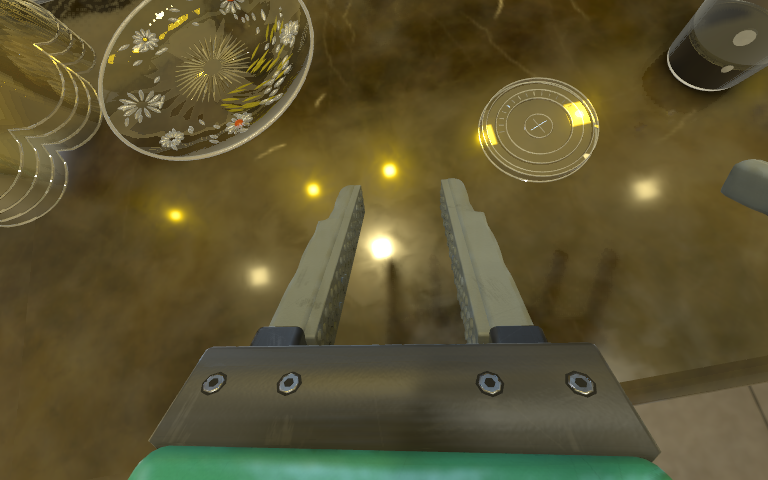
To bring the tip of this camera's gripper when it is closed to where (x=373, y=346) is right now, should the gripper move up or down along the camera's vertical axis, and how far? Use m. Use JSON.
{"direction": "down", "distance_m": 0.046}

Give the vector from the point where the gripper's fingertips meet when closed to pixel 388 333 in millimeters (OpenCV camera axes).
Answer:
(-6, 98, 78)

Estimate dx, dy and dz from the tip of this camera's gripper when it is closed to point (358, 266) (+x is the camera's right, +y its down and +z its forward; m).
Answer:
(-0.031, 0.046, 0.093)

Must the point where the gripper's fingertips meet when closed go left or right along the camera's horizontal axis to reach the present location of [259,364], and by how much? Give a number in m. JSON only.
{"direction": "left", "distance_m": 0.035}

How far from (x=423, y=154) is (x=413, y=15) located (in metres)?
0.16

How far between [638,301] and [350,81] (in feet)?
1.01

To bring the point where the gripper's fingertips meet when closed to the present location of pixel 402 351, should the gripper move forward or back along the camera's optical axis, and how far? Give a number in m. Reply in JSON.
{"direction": "back", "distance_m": 0.104}

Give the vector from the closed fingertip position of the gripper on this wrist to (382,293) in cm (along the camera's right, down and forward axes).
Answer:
(-1.1, 6.7, 8.5)

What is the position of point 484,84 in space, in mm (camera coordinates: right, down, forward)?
(93, -144, 286)

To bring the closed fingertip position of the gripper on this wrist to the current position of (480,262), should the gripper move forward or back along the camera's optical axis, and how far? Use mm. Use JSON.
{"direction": "back", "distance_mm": 68}

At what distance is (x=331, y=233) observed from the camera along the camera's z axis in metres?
0.12

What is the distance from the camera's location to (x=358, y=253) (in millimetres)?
262

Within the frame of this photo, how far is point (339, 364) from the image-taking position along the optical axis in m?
0.06

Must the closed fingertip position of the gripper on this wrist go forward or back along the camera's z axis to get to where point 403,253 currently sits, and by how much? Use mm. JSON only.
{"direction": "forward", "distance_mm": 91}

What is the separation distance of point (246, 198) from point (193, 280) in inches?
3.39

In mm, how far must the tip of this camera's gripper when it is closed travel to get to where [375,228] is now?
101

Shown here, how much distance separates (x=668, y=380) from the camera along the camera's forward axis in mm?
217

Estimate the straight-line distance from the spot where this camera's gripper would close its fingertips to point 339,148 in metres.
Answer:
0.14

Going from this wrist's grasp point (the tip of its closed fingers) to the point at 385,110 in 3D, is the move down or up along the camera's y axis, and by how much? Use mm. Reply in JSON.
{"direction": "up", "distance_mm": 99}

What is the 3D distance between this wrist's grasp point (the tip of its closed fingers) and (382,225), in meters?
0.10
